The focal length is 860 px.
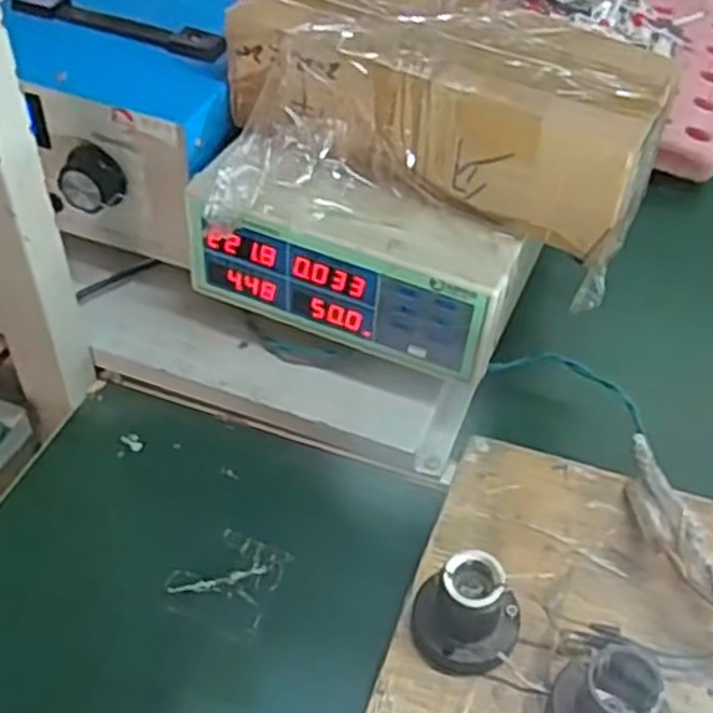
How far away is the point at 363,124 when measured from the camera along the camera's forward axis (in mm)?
555

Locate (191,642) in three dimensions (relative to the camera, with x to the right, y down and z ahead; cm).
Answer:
(-9.1, 15.8, 47.9)

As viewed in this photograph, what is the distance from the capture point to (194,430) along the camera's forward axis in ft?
1.913

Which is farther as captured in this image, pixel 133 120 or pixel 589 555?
pixel 133 120

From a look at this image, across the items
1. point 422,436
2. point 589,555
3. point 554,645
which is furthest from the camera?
point 422,436

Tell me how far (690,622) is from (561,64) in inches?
13.52

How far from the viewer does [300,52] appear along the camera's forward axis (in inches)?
21.31

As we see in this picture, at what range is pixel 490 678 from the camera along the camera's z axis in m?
0.453

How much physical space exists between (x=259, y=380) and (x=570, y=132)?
25.0cm

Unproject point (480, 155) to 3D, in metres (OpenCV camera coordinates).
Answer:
(0.076, -0.123, 0.531)

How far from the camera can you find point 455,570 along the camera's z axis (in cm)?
44.7

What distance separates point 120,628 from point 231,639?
0.062 m

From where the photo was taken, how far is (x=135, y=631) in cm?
48.5

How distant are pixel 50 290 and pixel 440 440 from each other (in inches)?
10.34

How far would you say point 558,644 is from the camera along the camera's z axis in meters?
0.456

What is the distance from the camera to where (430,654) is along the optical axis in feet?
1.498

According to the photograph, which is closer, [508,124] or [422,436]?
[508,124]

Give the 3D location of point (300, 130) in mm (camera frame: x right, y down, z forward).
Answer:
(-35, -142, 550)

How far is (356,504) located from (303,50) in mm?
284

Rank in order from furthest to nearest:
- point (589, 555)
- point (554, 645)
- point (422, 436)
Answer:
point (422, 436), point (589, 555), point (554, 645)

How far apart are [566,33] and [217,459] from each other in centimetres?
36.7

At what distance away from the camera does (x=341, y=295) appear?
563 millimetres
